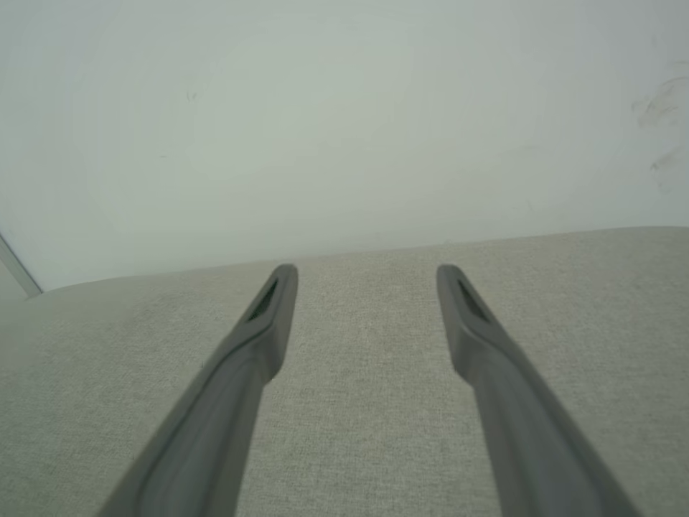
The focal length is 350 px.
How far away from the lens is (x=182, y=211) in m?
0.723

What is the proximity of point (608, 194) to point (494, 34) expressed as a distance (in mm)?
319

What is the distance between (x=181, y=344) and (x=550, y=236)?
1.479 ft

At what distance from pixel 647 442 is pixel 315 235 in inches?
22.61

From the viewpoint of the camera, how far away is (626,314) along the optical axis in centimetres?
28.4

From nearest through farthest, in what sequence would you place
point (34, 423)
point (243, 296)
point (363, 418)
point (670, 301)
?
point (363, 418) → point (670, 301) → point (34, 423) → point (243, 296)

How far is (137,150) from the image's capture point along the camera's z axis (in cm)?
67.6

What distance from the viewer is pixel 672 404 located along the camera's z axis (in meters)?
0.211

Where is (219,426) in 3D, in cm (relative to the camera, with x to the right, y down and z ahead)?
(-2.3, 3.1, 6.5)

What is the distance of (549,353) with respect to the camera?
0.263 meters

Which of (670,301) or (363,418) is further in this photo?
(670,301)

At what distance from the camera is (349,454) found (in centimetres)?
23.1

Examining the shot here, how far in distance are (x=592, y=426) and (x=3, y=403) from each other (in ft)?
1.726

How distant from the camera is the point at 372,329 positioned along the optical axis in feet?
1.083

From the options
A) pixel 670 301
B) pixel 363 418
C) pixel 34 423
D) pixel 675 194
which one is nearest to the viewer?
pixel 363 418

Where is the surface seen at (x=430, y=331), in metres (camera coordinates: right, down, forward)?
(0.077, 0.065, 0.312)

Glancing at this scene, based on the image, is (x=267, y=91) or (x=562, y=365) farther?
(x=267, y=91)

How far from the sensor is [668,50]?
445 millimetres

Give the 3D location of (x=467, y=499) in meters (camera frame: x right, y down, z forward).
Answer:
(0.070, 0.137, 0.194)

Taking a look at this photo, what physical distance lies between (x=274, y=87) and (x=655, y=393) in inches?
23.79

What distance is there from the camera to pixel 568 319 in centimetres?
29.1

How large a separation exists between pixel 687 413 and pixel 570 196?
44.8 centimetres

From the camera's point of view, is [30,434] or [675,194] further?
[675,194]
